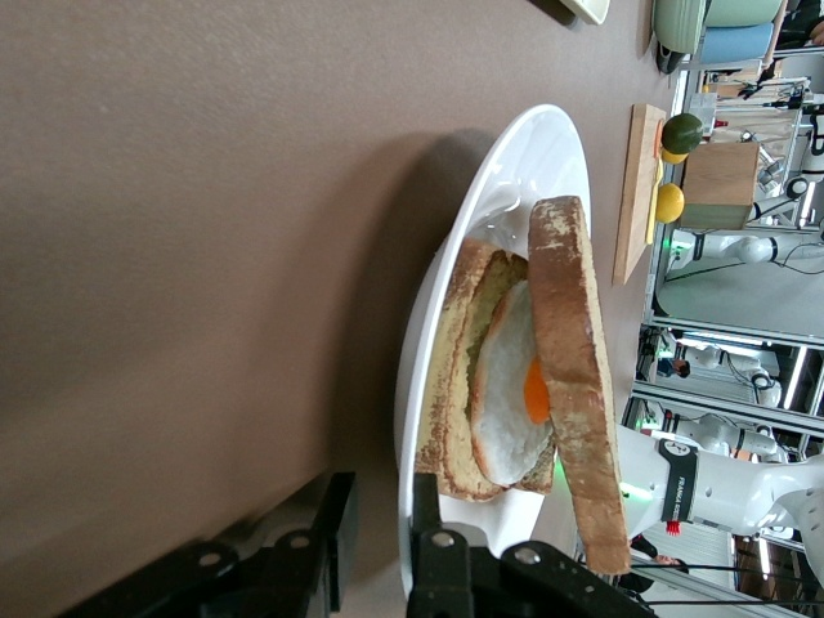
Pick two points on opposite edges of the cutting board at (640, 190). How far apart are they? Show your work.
Actual span: about 23.4 cm
Opposite edges: (630, 275), (650, 106)
Span in the image = sqrt((650 - 630)^2 + (275 - 106)^2) = 170 px
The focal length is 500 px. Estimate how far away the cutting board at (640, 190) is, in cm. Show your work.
Depth = focal length * actual span / span in the image = 500 * 23.4 / 170 = 68.8 cm
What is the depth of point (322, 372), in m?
0.141
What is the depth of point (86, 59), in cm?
7.7
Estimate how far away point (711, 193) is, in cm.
243.7
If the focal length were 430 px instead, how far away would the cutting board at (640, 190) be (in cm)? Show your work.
Depth = focal length * actual span / span in the image = 430 * 23.4 / 170 = 59.2 cm
